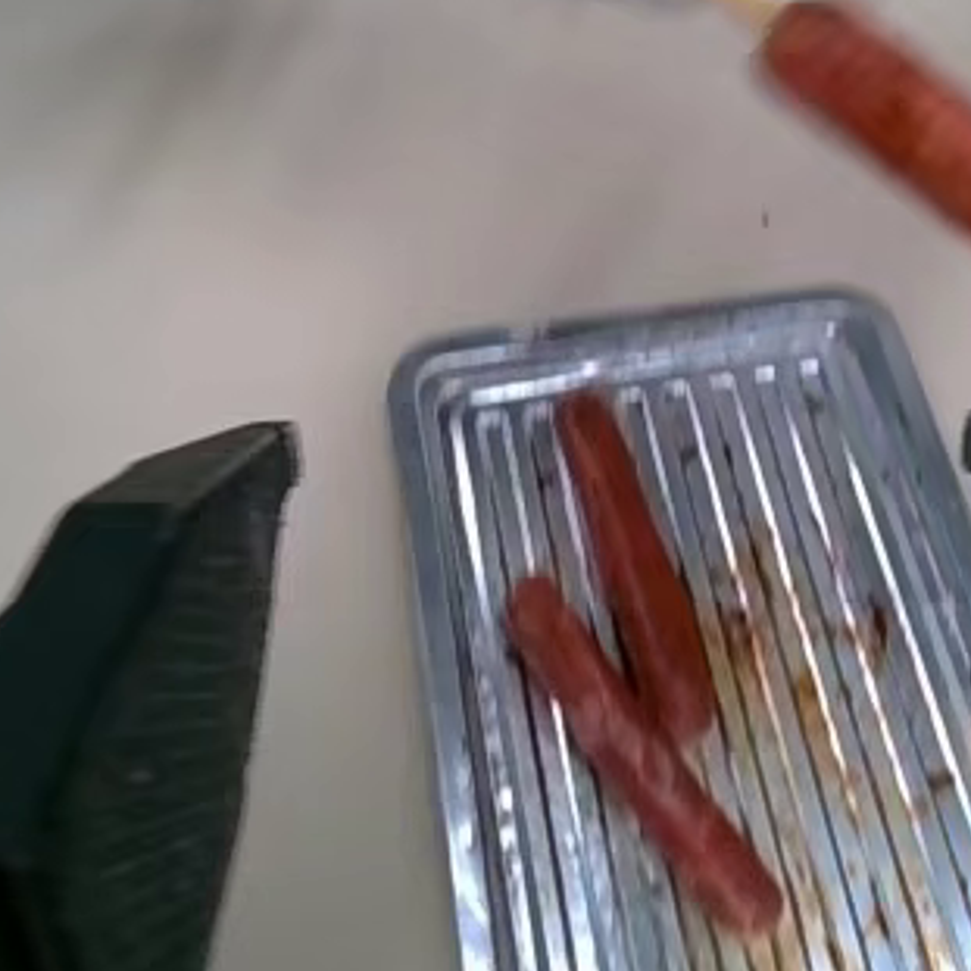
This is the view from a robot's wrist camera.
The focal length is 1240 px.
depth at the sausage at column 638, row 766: 26.5 centimetres.
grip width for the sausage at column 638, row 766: 1.7 centimetres.
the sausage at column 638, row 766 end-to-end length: 9.0 centimetres.
